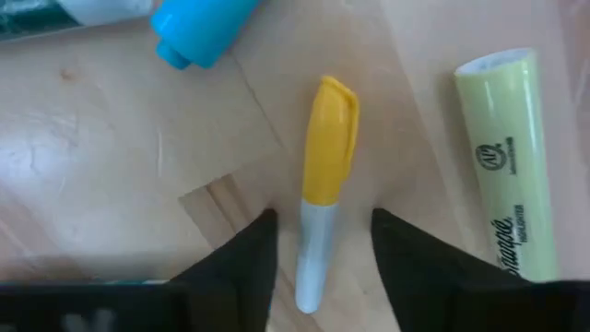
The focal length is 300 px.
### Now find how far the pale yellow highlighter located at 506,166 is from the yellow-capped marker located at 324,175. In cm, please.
5.2 centimetres

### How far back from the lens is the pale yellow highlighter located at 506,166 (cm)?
8.6 centimetres

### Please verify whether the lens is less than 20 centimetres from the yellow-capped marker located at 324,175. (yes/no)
yes

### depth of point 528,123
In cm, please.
8.0 centimetres

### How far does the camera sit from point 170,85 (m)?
0.089 metres

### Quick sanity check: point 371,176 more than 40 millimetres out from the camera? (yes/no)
yes

